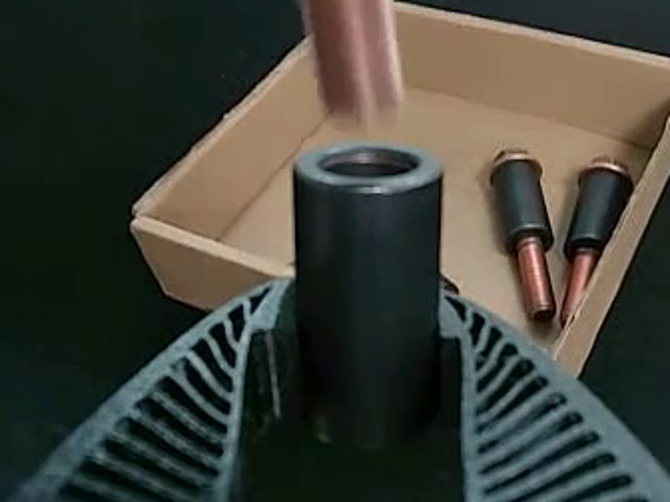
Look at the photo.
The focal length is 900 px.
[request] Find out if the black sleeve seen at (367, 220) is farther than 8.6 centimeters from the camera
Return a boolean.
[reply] true
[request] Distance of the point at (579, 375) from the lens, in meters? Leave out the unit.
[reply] 0.293
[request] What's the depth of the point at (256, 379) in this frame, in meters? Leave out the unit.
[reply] 0.116
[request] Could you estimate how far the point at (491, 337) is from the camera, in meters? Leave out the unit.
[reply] 0.119
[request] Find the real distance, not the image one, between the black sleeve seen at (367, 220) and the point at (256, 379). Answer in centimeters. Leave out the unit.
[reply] 2.5
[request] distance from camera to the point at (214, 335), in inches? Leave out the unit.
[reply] 4.7
